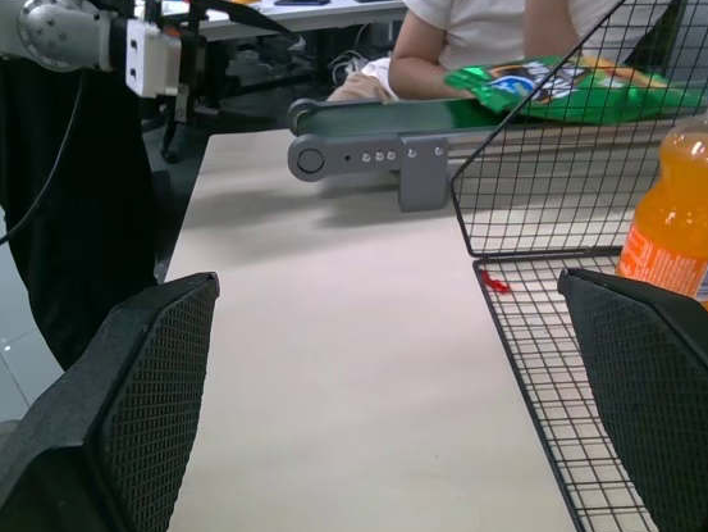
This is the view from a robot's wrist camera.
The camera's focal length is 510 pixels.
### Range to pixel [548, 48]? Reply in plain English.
Its depth is about 830 mm.

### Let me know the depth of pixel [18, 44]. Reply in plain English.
Its depth is about 375 mm.

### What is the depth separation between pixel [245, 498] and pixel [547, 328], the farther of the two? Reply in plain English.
91 mm more distance.

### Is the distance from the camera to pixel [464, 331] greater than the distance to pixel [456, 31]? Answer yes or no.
No

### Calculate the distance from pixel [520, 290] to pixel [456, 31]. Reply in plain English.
It's about 672 mm.

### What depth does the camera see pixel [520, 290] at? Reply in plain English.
Maybe 369 mm.

